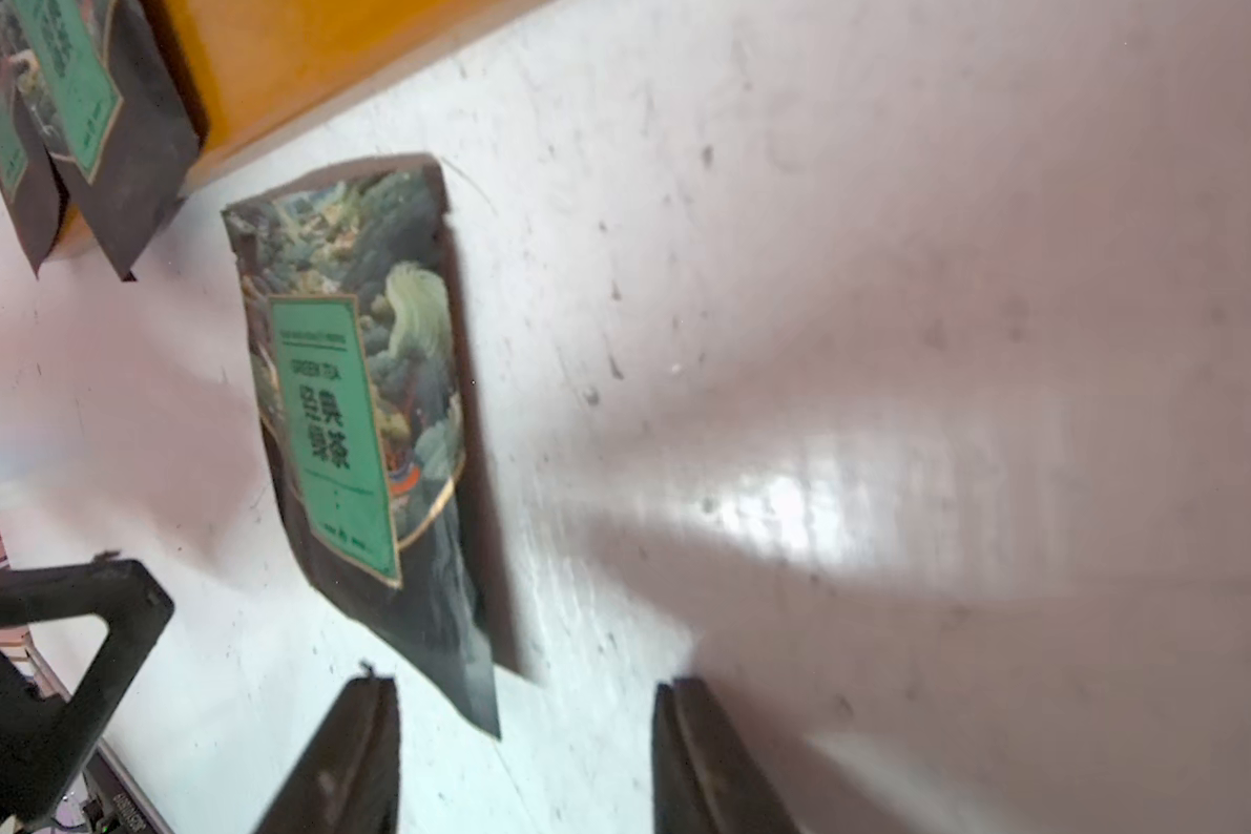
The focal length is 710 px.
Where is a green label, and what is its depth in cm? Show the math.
Location: (322, 374)
Edges: (304, 298), (353, 560)
Apparent size = sqrt((353 - 304)^2 + (560 - 298)^2) = 267 px
Real size ≈ 4.9 cm
Depth = focal length * real size / apparent size = 710 * 4.9 / 267 = 13.0 cm
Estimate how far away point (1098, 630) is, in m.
0.061
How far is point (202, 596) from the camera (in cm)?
24.0
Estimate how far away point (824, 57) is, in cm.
6.7
